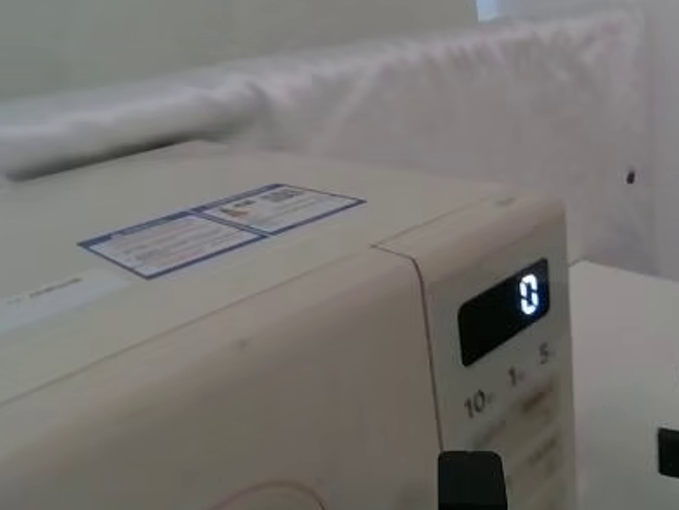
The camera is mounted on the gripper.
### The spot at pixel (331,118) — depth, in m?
Approx. 0.535 metres

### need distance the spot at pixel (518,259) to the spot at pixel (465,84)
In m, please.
Approx. 0.413 metres

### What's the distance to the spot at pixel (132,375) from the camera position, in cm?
Approx. 17.0 centimetres

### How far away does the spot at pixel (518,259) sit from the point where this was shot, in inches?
Approx. 9.4 inches

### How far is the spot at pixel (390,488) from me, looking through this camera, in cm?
Approx. 21.9 centimetres

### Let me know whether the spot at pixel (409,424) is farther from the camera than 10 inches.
No

